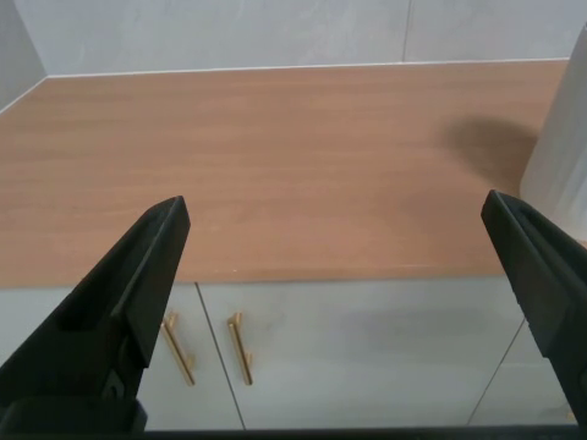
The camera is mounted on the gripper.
Which is closer to the camera if you compare point x=187, y=135 and point x=401, y=251? Format: JSON
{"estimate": "point x=401, y=251"}
Nearer to camera: point x=307, y=341, or point x=308, y=49? Format: JSON
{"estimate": "point x=307, y=341"}
Which is further off, point x=113, y=78 or point x=387, y=111? Format: JSON
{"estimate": "point x=113, y=78"}
What distance is point x=378, y=258 from the camera at, in cm? Format: JSON
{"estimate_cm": 42}
